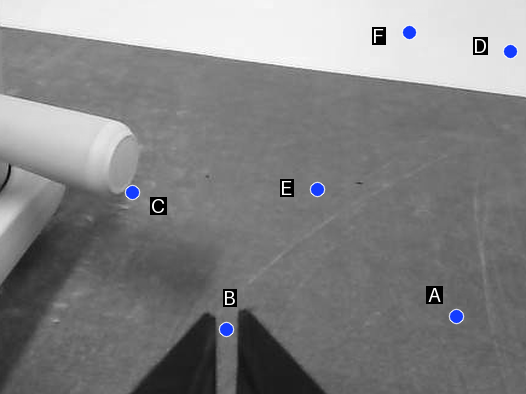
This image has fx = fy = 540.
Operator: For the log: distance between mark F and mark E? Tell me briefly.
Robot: The actual distance between mark F and mark E is close to 34.8 centimeters.
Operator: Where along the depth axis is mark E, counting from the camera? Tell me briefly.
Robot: Mark E lies at roughly 44.7 centimeters from the camera.
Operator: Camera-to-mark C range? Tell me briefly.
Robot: In this image, the depth of mark C is roughly 40.4 centimeters.
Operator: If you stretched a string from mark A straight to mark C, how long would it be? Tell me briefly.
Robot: Measured in 3D, the distance from mark A to mark C is 23.6 centimeters.
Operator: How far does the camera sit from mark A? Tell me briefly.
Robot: The distance between the lens and mark A is 33.6 centimeters.
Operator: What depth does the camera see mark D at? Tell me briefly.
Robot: Mark D sits 70.4 centimeters from the camera.
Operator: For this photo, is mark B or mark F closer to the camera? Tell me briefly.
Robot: The nearer to the camera, of mark B and mark F, is mark B.
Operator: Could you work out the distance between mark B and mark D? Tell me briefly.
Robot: The 3D distance between mark B and mark D comes to 57.8 centimeters.
